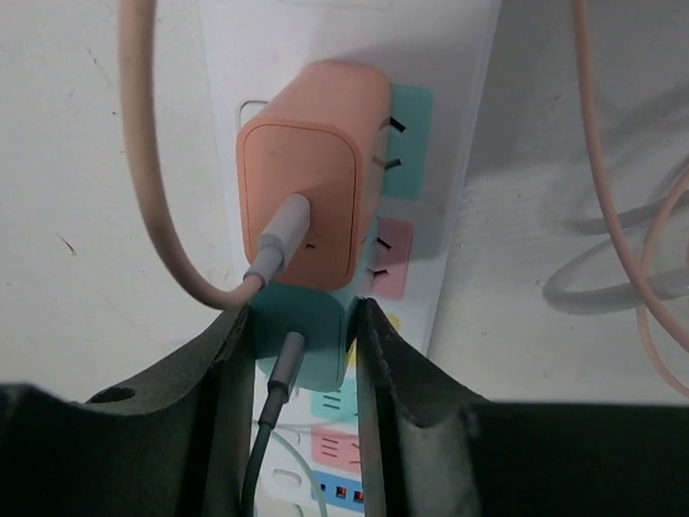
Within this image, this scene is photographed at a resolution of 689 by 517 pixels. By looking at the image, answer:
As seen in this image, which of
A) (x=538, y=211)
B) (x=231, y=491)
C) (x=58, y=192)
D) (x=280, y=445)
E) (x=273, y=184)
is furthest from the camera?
(x=280, y=445)

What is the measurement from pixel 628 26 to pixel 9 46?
20.2cm

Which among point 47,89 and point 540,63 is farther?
point 47,89

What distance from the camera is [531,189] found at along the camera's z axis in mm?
160

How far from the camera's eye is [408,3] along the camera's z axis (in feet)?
0.43

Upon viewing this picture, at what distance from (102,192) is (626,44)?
199 millimetres

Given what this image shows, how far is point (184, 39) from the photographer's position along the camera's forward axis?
0.506ft

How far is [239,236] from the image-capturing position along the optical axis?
0.20 metres

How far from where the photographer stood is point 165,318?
25.5cm

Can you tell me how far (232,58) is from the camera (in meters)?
0.15

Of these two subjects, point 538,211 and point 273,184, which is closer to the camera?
point 273,184

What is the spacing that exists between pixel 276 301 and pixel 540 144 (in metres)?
0.09

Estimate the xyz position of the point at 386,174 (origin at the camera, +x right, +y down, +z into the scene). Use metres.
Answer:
(0.014, -0.029, 0.164)

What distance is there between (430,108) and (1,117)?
174mm

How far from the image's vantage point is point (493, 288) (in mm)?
190

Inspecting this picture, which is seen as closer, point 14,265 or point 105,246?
point 105,246

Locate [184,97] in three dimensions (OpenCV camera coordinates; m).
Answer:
(-0.057, -0.057, 0.168)

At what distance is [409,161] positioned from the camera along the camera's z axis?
0.16m

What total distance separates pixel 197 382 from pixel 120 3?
13.4 centimetres

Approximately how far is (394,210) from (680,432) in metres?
0.14

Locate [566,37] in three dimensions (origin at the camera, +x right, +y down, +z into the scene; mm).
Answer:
(60, -59, 129)

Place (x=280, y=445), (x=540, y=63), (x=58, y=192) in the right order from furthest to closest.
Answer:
(x=280, y=445), (x=58, y=192), (x=540, y=63)

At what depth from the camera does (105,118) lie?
18.1 cm
